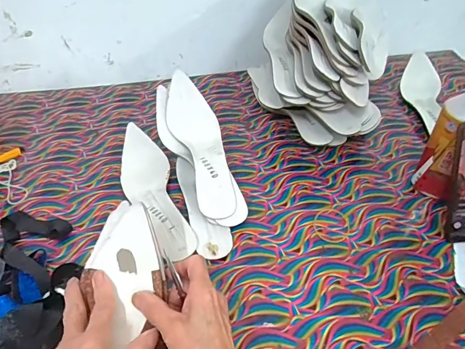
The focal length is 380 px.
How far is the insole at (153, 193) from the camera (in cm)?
56.0
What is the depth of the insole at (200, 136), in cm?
56.5
